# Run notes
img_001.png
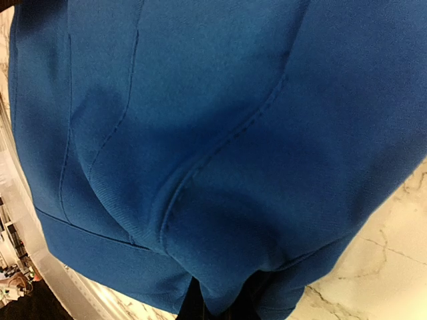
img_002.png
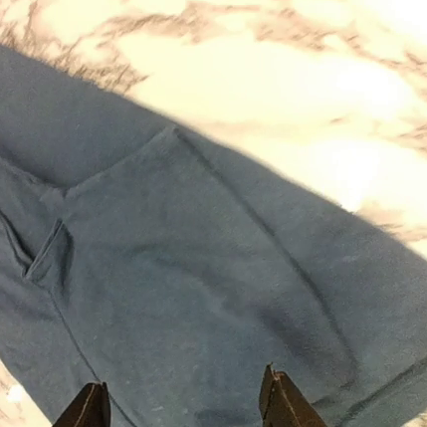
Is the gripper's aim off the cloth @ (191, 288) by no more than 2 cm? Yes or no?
No
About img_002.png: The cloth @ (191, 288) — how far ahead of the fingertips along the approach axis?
9.9 cm
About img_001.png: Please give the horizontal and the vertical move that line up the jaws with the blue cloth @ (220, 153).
0.3 cm to the right and 5.8 cm up
